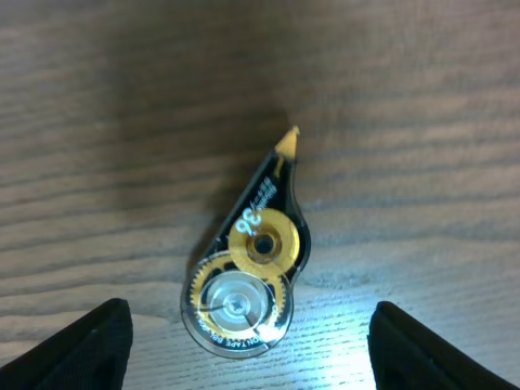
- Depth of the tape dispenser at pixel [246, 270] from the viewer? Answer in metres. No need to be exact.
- 0.14 metres from the camera.
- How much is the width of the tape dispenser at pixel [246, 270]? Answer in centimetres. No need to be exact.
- Looks like 4 centimetres.
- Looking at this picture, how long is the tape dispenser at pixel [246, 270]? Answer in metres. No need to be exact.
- It comes to about 0.09 metres.
